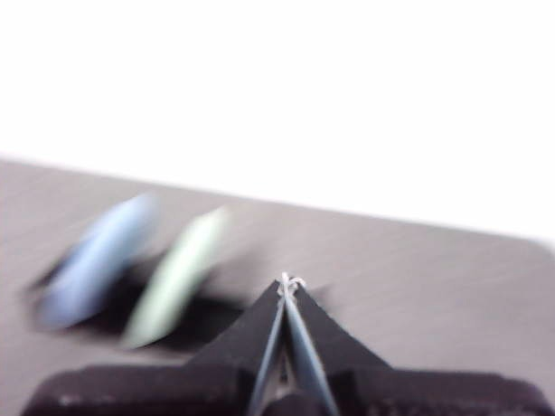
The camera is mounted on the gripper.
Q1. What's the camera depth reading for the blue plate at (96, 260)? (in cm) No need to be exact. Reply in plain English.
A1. Along the camera's viewing axis, the blue plate at (96, 260) is 51 cm out.

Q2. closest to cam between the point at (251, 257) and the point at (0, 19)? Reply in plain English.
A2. The point at (251, 257) and the point at (0, 19) differ in depth, and the closer of them is the point at (251, 257).

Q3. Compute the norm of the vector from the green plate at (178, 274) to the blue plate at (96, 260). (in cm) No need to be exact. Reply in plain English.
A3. Measured in 3D, the distance from the green plate at (178, 274) to the blue plate at (96, 260) is 11 cm.

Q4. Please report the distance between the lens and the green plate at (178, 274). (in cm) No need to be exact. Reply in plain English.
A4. The green plate at (178, 274) is at a depth of 49 cm.

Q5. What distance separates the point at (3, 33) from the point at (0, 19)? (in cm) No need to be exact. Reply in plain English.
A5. The point at (3, 33) and the point at (0, 19) are 3 cm apart.

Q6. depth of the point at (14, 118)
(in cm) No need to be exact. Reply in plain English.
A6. The distance from the camera to the point at (14, 118) is 100 cm.

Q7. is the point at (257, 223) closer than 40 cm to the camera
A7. no

